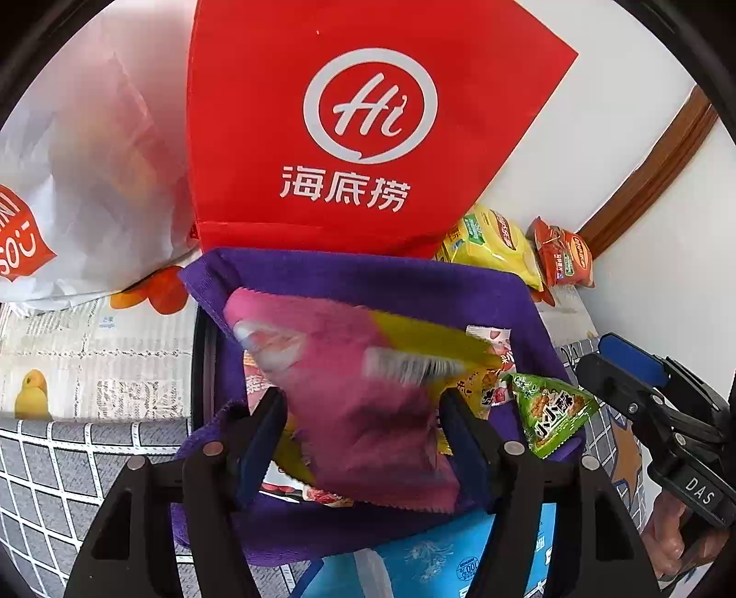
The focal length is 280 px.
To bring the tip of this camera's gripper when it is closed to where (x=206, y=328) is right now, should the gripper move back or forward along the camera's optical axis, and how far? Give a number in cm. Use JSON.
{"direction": "forward", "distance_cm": 3.8}

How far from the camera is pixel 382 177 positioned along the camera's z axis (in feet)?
0.61

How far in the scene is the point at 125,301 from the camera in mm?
178

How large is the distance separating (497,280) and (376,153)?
7.81 inches

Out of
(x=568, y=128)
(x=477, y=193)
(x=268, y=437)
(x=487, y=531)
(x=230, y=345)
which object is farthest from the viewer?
(x=568, y=128)

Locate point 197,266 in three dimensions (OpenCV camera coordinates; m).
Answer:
(-0.117, -0.038, 0.173)

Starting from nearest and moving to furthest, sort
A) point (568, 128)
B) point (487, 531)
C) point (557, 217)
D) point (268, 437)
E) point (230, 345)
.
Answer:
point (268, 437) < point (487, 531) < point (230, 345) < point (568, 128) < point (557, 217)

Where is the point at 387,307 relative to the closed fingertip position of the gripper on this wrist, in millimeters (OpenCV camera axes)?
(21, -45, 118)

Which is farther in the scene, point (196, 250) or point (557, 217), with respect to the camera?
point (557, 217)

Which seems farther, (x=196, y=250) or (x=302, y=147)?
(x=196, y=250)

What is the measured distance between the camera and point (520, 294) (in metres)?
0.29

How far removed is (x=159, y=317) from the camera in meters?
0.18

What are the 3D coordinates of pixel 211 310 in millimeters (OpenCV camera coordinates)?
(-99, -6, 167)

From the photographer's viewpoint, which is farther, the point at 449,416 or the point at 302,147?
the point at 302,147

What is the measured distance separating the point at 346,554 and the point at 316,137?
0.27 meters

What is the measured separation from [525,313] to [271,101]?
313mm

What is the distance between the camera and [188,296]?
20.4 cm

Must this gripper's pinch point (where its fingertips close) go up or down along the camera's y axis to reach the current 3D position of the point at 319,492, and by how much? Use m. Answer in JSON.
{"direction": "down", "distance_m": 0.057}

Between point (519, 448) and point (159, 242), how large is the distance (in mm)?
261

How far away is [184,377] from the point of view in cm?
17.2

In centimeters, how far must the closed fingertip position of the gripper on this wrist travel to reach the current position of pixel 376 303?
12.7

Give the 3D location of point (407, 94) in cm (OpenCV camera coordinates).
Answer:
(2.7, -13.6, 13.0)

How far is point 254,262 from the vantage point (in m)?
0.20

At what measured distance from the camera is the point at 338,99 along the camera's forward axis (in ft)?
0.42

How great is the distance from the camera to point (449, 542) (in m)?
0.12

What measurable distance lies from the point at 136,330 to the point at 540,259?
565 mm

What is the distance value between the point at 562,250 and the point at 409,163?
0.37 metres
